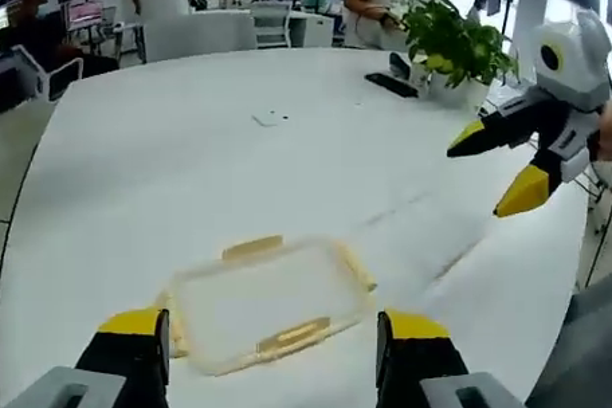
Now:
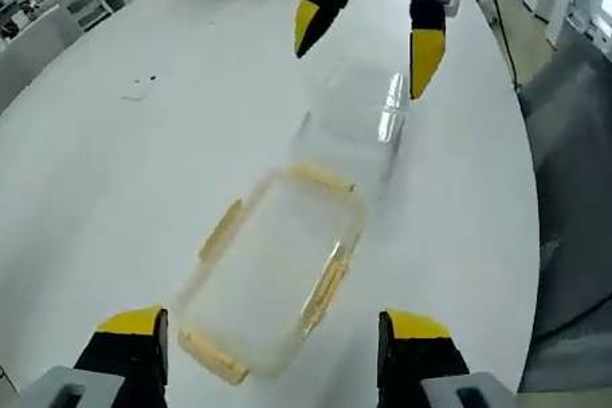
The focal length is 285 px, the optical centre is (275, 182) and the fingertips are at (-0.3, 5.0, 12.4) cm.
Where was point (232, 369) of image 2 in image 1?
[175, 343]
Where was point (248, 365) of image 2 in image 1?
[190, 351]
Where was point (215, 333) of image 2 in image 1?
[186, 317]
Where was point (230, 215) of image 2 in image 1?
[266, 242]
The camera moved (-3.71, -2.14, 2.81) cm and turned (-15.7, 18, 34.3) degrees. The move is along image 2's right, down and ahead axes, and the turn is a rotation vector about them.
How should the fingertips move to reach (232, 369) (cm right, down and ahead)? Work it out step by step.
Same point in image 1: (175, 343)
Lens distortion: too large to triangulate
Depth: about 18.5 cm
Right of the camera: about -3.3 cm
Down from the camera: about 14.6 cm
From the fingertips = (right, down, depth) - fingertips = (-3.3, 14.6, 18.5) - (-0.3, 5.0, 12.4) = (-3.0, 9.6, 6.1) cm
Would closing now pinch that exact spot? no
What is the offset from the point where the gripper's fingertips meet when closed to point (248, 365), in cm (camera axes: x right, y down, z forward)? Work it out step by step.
Same point in image 1: (190, 351)
Lens distortion: too large to triangulate
Depth: about 18.7 cm
Right of the camera: about -2.0 cm
Down from the camera: about 14.2 cm
From the fingertips = (right, down, depth) - fingertips = (-2.0, 14.2, 18.7) - (-0.3, 5.0, 12.4) = (-1.7, 9.2, 6.3) cm
Would closing now pinch that exact spot? no
